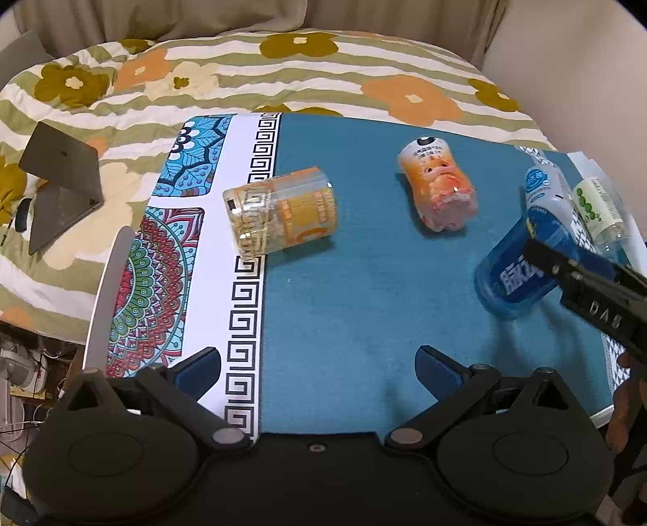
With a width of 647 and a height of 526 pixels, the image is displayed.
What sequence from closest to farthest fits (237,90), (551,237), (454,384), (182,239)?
(454,384) → (551,237) → (182,239) → (237,90)

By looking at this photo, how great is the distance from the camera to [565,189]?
0.873 feet

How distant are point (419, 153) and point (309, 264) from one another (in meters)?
0.149

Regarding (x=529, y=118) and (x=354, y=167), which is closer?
(x=354, y=167)

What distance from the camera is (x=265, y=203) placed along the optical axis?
209 millimetres

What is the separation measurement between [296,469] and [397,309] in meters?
0.203

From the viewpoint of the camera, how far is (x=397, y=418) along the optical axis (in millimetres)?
198

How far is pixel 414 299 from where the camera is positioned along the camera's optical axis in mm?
247

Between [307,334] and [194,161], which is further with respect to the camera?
[194,161]

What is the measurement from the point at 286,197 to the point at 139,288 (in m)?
0.145

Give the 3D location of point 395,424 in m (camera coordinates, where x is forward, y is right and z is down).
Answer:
(0.196, 0.054, 0.118)

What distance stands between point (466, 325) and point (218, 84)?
34.24 inches

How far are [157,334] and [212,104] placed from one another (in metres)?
0.676

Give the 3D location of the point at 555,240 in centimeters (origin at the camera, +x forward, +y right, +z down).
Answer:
(19.1, 18.8, -2.1)

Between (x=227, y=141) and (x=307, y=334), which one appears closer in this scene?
(x=307, y=334)

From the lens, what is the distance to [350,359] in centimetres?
21.8

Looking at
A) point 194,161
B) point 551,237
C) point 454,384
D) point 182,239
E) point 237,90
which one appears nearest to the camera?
point 454,384

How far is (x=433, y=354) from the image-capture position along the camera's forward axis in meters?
0.124

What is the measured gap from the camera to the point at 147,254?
237 mm

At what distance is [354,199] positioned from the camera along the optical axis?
0.293 metres

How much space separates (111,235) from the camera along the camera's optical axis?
465 millimetres

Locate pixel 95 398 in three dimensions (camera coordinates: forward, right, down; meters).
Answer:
(0.070, -0.075, 0.043)

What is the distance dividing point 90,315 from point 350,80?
871 mm
